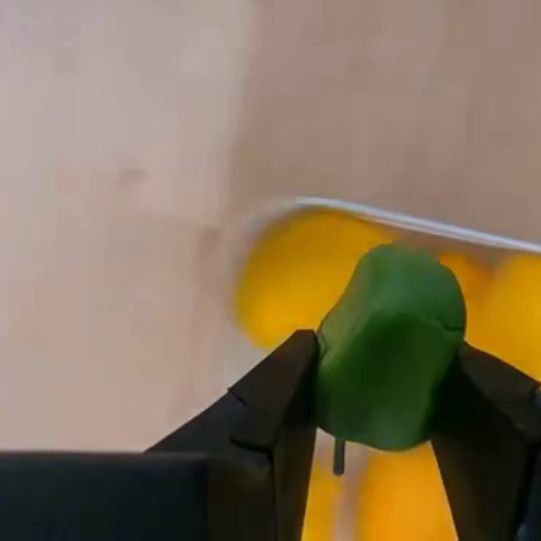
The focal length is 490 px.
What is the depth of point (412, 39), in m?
0.20
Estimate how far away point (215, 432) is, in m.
0.06
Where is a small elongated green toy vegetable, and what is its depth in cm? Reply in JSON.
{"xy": [391, 328], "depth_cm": 8.0}
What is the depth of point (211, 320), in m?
0.21
